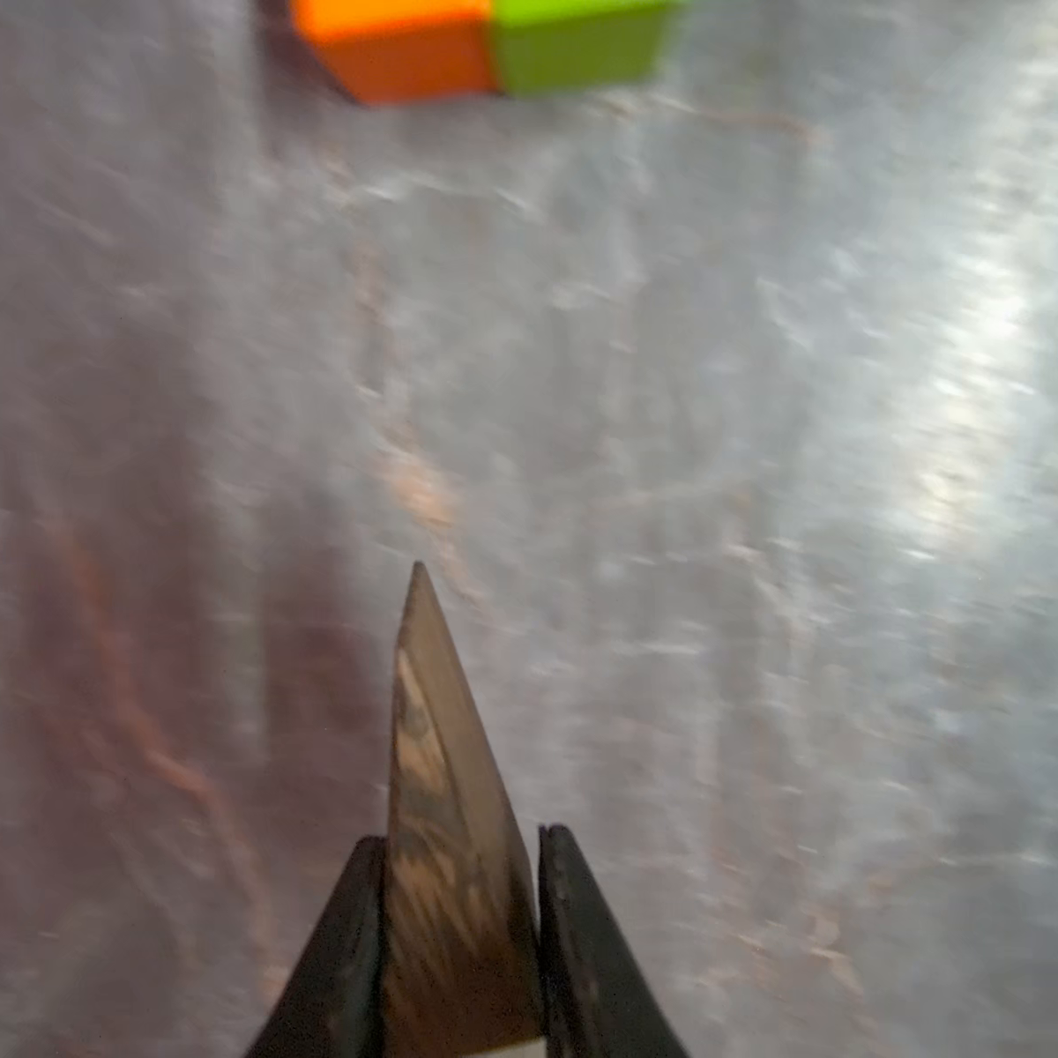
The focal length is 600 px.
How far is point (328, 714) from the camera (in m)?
0.164
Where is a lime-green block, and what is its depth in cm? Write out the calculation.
Location: (559, 41)
Edge pixels: (493, 47), (660, 47)
Span in the image = 660 − 493 = 167 px
True span ≈ 2.9 cm
Depth = focal length × true span / span in the image = 600 × 2.9 / 167 = 10.4 cm
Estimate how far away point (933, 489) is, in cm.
12.4
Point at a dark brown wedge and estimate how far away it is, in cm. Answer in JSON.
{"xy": [459, 967], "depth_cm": 7.5}
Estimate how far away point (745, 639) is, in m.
0.138
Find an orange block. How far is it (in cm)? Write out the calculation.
Location: (400, 49)
Edge pixels: (315, 51), (490, 51)
Span in the image = 490 − 315 = 175 px
True span ≈ 3.0 cm
Depth = focal length × true span / span in the image = 600 × 3.0 / 175 = 10.3 cm
